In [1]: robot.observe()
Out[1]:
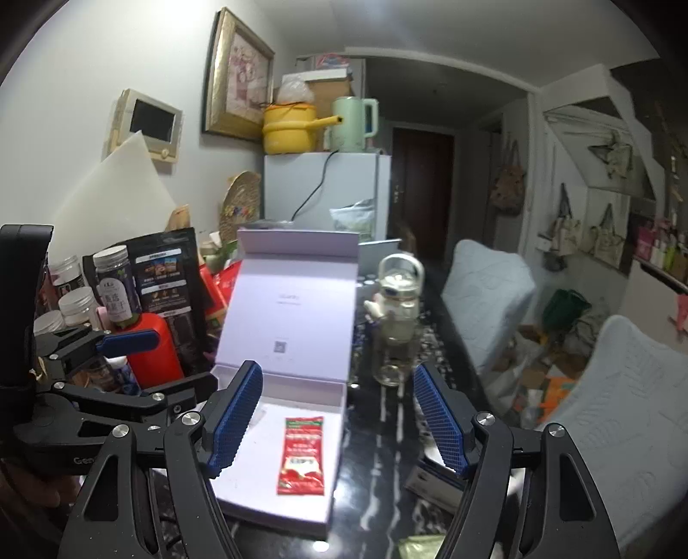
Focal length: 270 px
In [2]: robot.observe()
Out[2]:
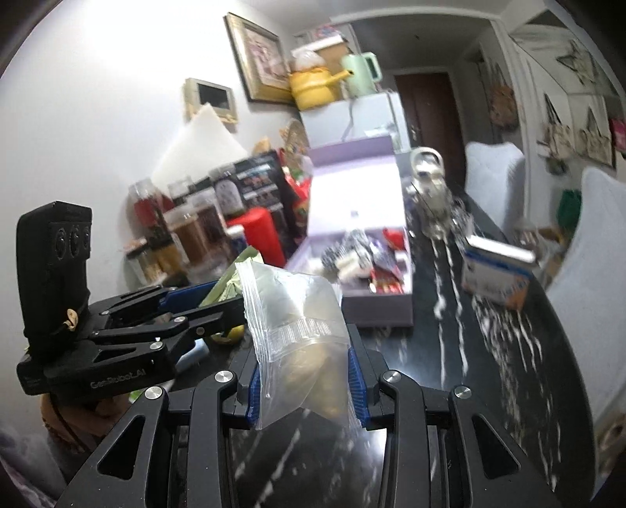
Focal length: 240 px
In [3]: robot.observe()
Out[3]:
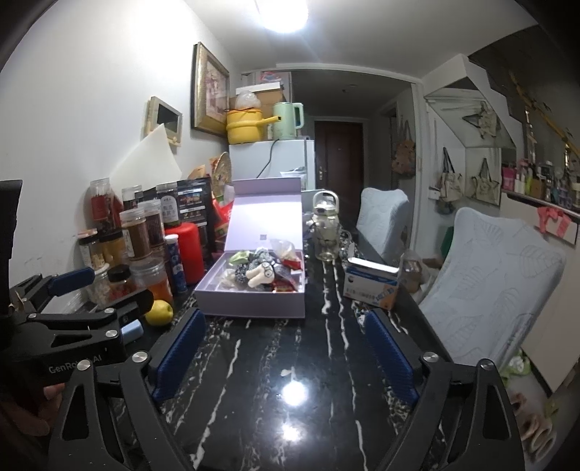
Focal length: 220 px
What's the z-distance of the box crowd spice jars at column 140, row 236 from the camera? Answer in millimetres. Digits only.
390
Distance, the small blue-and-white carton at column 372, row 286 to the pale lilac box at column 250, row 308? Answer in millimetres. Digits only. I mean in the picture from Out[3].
249
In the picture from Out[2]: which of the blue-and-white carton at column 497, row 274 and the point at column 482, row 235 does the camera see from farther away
point at column 482, row 235
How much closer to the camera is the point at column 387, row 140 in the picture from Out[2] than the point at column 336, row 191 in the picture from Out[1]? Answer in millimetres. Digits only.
464
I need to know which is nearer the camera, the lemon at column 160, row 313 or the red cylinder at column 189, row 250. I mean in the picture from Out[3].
lemon
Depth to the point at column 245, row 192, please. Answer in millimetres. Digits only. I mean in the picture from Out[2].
543
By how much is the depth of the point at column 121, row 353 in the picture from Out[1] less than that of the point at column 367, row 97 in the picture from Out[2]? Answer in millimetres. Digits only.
765
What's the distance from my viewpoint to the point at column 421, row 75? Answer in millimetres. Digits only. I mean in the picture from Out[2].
2522
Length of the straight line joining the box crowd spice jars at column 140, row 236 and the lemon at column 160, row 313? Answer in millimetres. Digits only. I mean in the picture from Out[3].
164
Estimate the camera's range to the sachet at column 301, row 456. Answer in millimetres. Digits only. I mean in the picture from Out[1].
301
